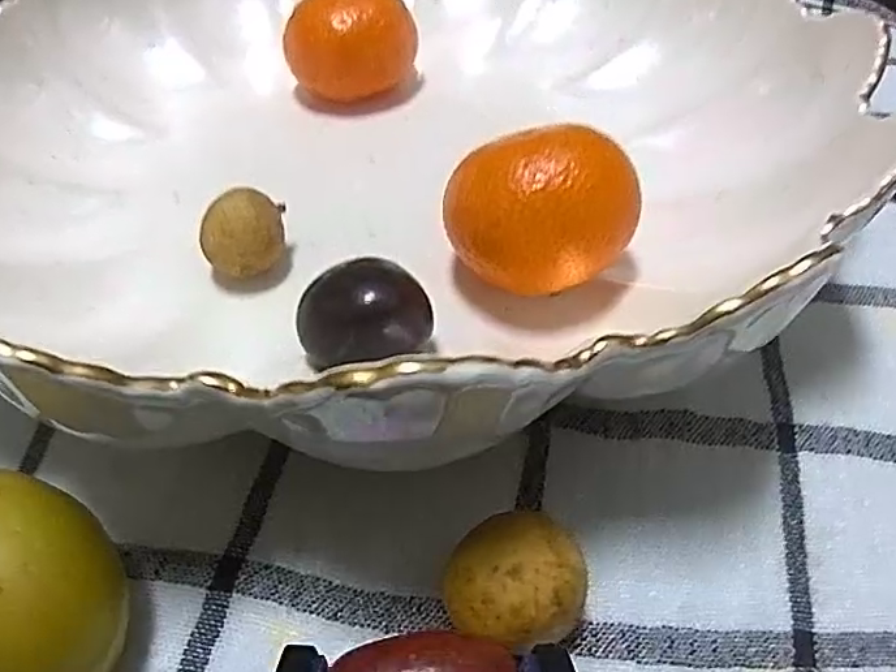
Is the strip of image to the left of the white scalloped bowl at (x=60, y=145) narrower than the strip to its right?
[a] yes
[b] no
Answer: [a]
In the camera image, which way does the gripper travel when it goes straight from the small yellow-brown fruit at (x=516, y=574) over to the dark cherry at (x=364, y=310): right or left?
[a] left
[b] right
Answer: [a]
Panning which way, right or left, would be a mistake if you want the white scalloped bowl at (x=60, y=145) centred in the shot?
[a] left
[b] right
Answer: [b]
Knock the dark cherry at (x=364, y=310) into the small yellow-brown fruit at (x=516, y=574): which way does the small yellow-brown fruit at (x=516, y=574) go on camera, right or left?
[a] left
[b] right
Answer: [b]
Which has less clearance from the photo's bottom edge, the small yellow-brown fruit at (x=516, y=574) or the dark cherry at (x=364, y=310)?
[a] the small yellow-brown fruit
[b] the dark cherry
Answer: [a]
